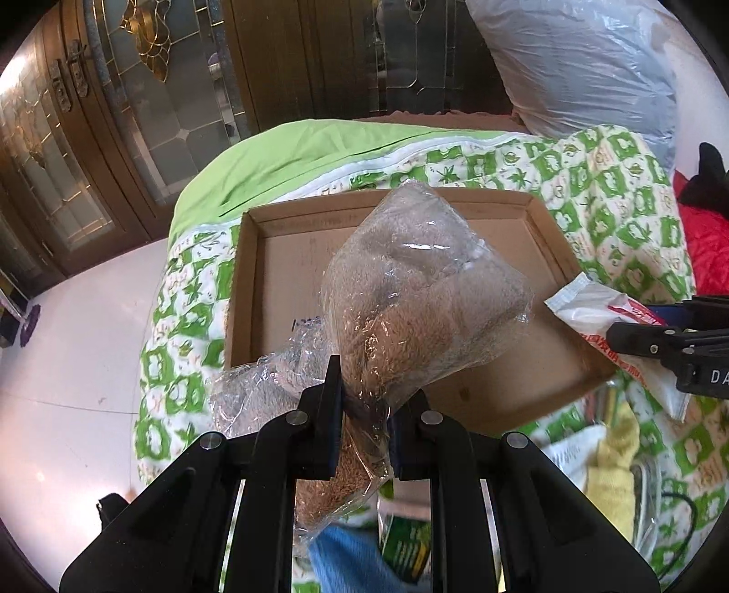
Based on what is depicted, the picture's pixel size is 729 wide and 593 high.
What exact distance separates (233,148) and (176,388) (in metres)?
0.290

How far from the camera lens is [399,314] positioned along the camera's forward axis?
10.0cm

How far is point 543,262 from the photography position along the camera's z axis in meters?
0.244

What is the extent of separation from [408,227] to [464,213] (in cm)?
17.4

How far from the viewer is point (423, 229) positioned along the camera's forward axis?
0.116 m

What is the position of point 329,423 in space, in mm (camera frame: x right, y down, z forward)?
(-9, 37, 77)

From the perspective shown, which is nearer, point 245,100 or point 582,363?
point 582,363

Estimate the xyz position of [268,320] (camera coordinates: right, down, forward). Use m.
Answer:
(-0.072, 0.018, 0.212)

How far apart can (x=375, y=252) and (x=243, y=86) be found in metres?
0.912

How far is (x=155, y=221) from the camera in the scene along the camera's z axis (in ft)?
3.118

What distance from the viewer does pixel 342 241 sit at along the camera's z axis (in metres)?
0.251

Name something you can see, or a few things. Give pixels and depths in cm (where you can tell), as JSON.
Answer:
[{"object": "yellow cloth", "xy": [614, 466]}, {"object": "blue cloth", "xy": [337, 561]}, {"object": "clear bag", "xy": [423, 291]}, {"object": "shallow cardboard tray", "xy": [245, 291], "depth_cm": 20.2}]

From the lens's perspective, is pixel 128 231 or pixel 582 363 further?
pixel 128 231

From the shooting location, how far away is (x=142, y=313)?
79.5cm

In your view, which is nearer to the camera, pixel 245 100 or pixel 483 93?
pixel 245 100

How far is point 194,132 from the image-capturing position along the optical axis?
730 mm

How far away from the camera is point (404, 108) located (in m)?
0.820

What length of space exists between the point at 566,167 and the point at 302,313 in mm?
327
